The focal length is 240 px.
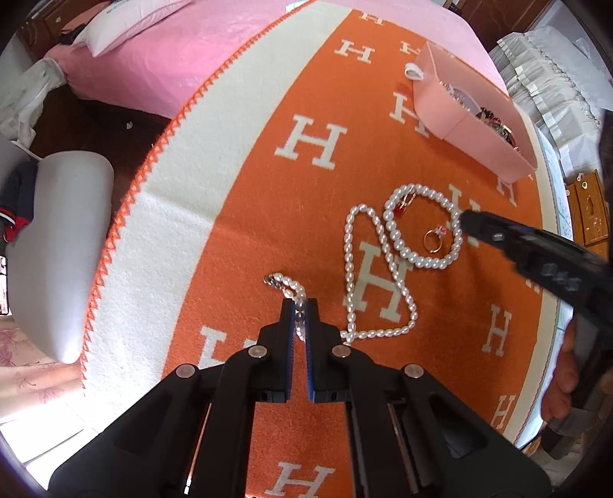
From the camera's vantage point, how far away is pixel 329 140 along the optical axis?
17.4 cm

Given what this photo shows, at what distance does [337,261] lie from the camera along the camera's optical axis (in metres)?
0.152

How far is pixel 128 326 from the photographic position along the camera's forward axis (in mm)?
123

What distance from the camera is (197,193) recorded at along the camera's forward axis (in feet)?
0.494

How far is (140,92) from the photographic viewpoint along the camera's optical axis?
482 mm

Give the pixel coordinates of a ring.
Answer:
(435, 238)

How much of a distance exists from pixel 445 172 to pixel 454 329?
14.0 centimetres

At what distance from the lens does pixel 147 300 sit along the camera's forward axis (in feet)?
0.426

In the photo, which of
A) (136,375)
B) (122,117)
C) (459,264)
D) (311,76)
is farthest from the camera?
(122,117)

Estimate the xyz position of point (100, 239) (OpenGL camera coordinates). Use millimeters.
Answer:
(-384, 4, -333)

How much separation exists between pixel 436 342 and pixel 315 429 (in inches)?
4.30

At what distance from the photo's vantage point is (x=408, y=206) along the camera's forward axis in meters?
0.168

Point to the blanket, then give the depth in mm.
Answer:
(268,214), 154 mm

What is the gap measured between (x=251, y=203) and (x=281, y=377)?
0.371 feet

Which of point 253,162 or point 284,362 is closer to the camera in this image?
point 284,362

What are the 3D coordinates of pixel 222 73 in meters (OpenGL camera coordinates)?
(-0.076, 0.165, -0.180)

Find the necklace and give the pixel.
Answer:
(387,264)

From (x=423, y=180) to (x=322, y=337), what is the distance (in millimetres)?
158

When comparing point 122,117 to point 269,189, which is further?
point 122,117

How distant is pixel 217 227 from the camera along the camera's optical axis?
0.484 feet
